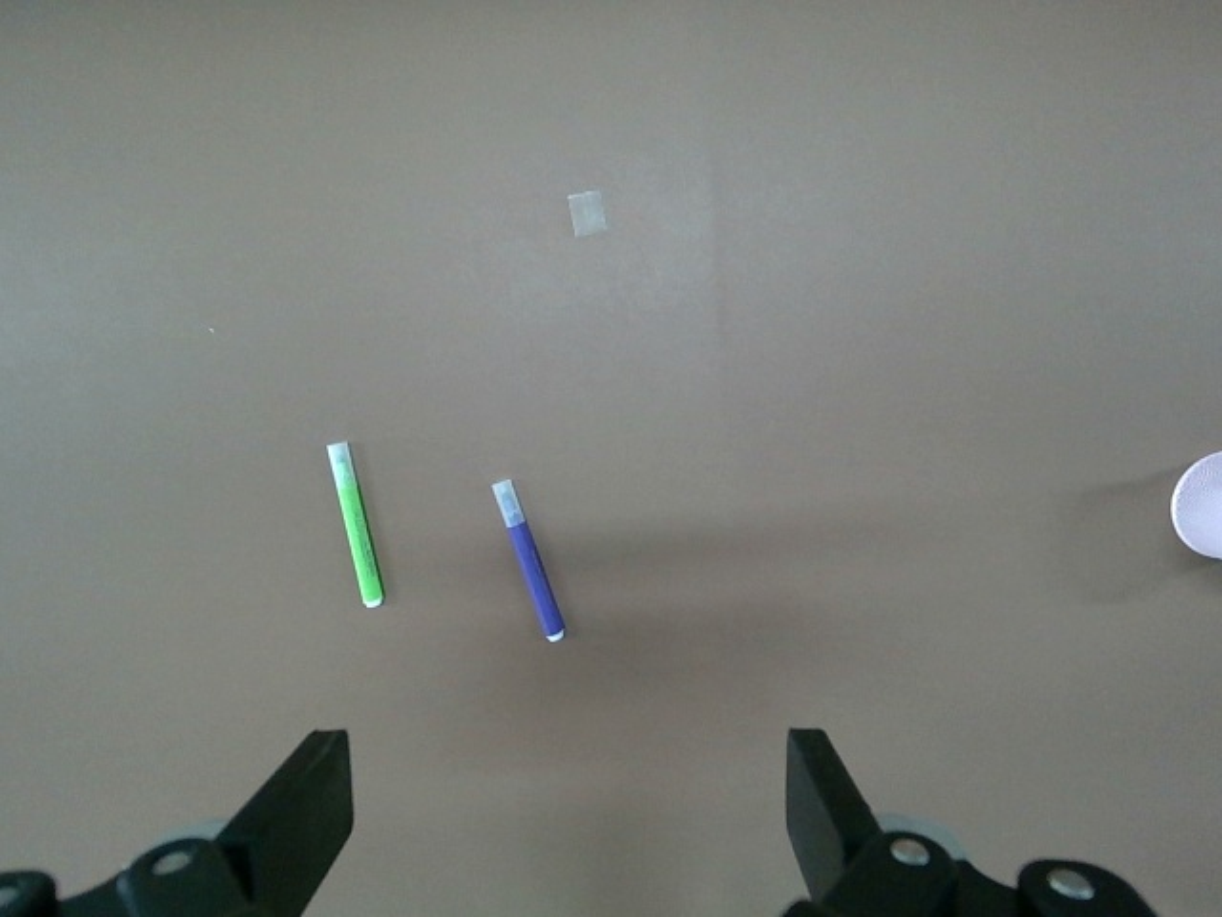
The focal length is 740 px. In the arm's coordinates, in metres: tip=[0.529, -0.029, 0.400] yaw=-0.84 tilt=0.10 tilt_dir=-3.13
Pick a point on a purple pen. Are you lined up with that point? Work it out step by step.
Purple pen: at (506, 497)
Going straight down, the gripper lands at: (637, 463)
Gap right in the picture ~ -0.100 m
Gap up in the picture ~ -0.025 m
Picture right, in the arm's axes = (cos(yaw), sin(yaw)) = (cos(-0.84), sin(-0.84)) = (0.667, -0.745)
Picture up, in the arm's axes = (-sin(yaw), cos(yaw)) = (0.745, 0.667)
Move = gap right * picture right + gap up * picture up = -0.100 * (0.667, -0.745) + (-0.025) * (0.745, 0.667) = (-0.085, 0.058) m
New position = tip + move = (0.529, -0.029) + (-0.085, 0.058) = (0.444, 0.029) m
Length of the move = sqrt((-0.085)**2 + 0.058**2) = 0.103 m
Lined up (within 0.02 m)? 0.103 >= 0.02, so no
